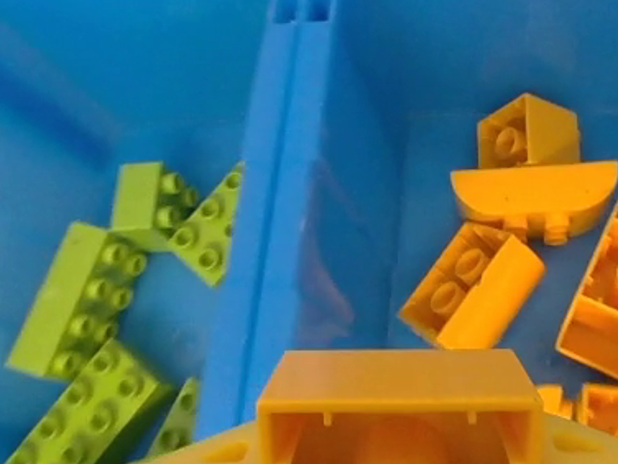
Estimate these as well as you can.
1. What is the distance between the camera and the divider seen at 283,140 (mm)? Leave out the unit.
183
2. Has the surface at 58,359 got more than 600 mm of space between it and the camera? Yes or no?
No.
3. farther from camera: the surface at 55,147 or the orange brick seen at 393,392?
surface at 55,147
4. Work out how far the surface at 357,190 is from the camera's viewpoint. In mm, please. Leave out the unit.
213
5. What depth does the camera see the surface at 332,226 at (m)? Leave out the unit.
0.192
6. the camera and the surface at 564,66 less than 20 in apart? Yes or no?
Yes.
